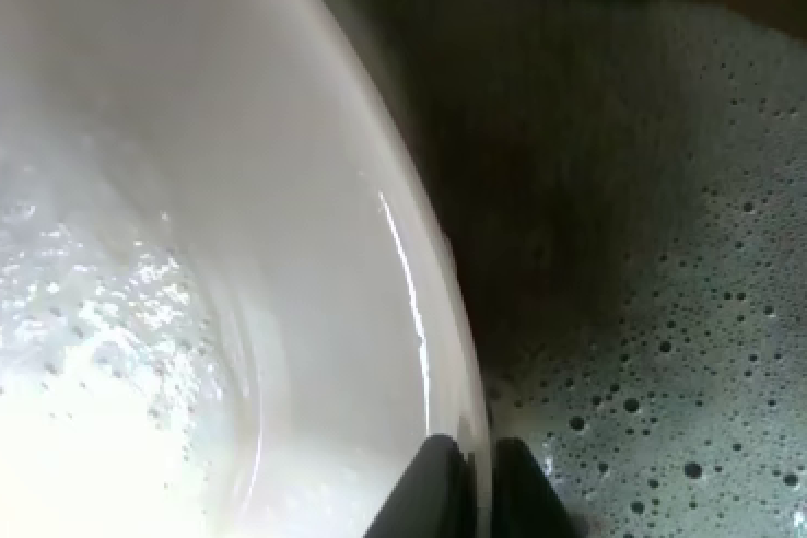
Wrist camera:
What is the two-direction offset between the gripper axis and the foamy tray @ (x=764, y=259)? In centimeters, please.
It's 3.8 cm to the right and 2.7 cm up.
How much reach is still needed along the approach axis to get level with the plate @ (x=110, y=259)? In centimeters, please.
Something like 2.9 cm.
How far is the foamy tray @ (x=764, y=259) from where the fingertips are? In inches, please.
My estimate: 1.9 in.
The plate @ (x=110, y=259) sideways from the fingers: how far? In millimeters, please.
That's 59 mm to the left.
